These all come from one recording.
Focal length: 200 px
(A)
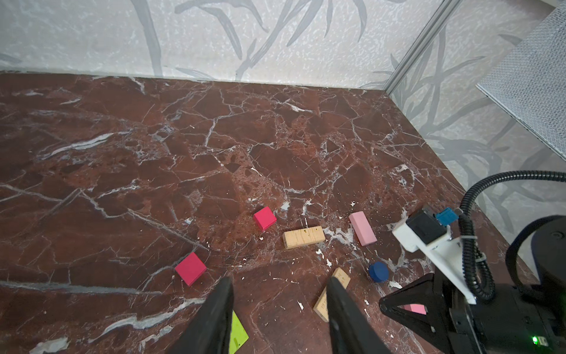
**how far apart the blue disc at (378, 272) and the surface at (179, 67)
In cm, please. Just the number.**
62.9

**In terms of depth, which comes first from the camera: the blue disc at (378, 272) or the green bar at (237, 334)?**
green bar

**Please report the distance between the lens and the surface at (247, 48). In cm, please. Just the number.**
53.5

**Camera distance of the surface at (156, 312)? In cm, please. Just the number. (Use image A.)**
25.7

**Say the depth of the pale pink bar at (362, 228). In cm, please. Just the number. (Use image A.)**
39.4

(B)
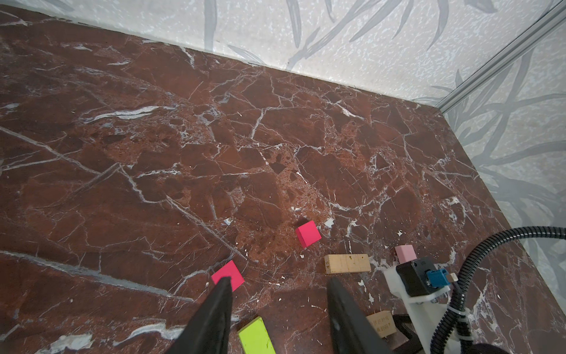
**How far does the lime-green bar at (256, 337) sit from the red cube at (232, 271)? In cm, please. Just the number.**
7.4

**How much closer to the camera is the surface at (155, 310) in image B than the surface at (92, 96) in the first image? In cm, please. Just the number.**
18.1

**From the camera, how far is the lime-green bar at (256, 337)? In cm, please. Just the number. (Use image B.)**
23.1

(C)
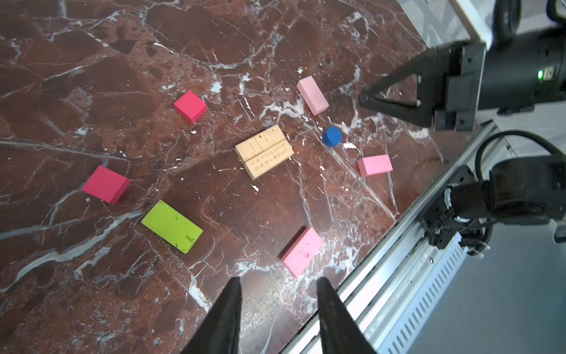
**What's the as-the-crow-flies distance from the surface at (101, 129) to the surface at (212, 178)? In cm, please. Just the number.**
14.2

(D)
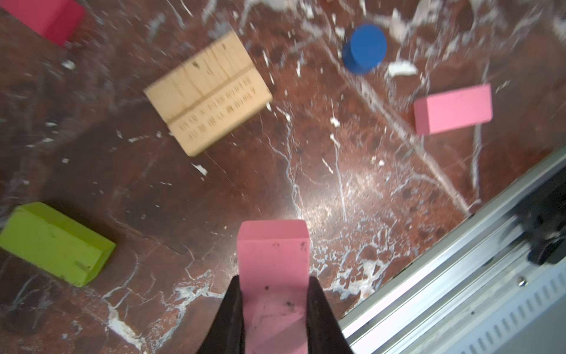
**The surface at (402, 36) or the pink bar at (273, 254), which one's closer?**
pink bar at (273, 254)

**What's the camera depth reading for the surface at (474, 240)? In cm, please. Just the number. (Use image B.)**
45.8

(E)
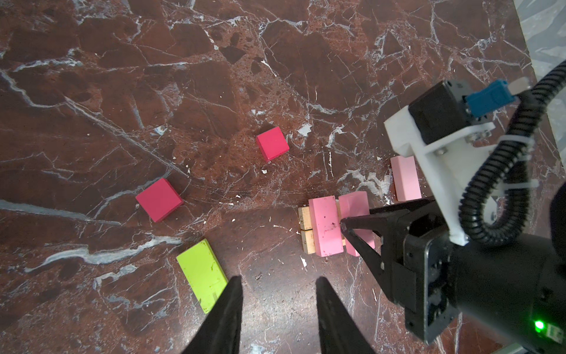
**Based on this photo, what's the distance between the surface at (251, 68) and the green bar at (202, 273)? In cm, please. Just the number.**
23.5

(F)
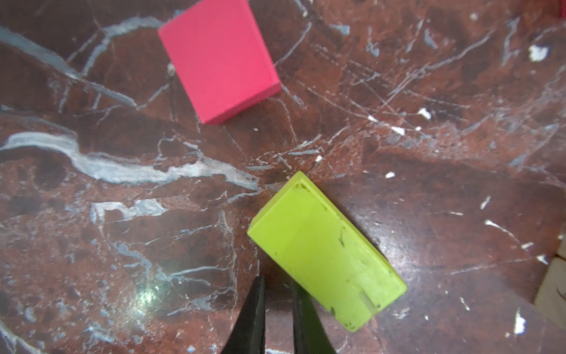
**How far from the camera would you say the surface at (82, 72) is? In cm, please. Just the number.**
8.1

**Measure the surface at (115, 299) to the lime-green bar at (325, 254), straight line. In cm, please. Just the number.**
11.2

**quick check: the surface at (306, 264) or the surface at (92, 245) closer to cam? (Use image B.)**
surface at (92, 245)

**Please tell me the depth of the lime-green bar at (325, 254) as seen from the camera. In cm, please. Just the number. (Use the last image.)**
7.6

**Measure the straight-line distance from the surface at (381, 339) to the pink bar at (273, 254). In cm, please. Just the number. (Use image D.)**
19.9

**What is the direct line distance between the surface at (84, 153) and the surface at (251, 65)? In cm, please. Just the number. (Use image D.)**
14.0

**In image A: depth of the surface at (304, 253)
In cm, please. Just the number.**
35.2

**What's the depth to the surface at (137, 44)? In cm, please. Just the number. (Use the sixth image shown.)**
7.8

